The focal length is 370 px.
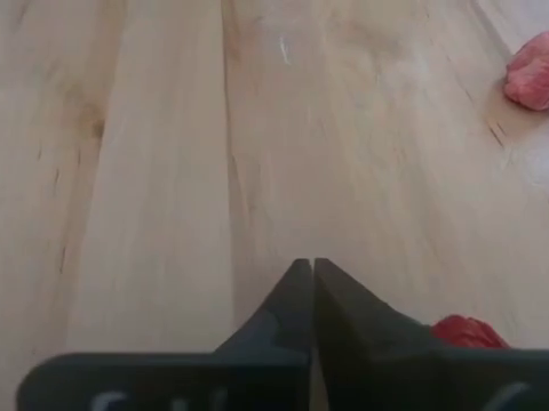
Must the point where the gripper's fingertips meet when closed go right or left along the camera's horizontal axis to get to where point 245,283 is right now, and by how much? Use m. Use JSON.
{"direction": "left", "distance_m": 0.020}

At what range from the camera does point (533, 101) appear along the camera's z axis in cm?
14.7

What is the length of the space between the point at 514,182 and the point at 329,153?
0.07 meters

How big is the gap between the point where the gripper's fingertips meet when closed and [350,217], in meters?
0.02

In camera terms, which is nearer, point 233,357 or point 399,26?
point 233,357

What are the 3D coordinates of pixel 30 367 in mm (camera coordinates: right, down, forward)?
(-59, 39, 89)

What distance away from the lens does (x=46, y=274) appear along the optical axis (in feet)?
0.33

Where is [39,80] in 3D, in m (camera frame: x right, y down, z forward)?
(-0.086, -0.046, 0.136)

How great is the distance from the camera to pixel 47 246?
0.344 ft

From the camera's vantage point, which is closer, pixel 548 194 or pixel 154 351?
pixel 154 351

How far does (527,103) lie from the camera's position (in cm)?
14.8

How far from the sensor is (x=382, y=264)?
11.1cm

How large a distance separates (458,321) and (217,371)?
0.09 m

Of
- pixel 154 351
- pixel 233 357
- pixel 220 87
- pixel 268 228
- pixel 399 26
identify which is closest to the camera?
pixel 233 357

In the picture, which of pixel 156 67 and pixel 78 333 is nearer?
pixel 78 333

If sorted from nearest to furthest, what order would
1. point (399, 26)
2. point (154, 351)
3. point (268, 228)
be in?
point (154, 351)
point (268, 228)
point (399, 26)

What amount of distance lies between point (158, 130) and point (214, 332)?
7.2 centimetres

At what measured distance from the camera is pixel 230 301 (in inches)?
3.97

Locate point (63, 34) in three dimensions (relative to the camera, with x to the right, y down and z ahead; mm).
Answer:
(-85, -69, 149)

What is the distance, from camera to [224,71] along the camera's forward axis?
147 mm

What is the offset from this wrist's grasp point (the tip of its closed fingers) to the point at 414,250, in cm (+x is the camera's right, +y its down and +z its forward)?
(3.1, -0.5, 0.5)

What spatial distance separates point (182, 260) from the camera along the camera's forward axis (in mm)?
106

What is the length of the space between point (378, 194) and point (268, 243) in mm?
41

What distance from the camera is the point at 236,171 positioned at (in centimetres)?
12.3

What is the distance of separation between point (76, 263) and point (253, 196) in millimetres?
54

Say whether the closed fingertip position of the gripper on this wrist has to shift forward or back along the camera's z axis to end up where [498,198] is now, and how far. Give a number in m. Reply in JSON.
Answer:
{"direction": "forward", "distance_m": 0.018}

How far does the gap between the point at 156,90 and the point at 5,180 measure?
5.8 cm
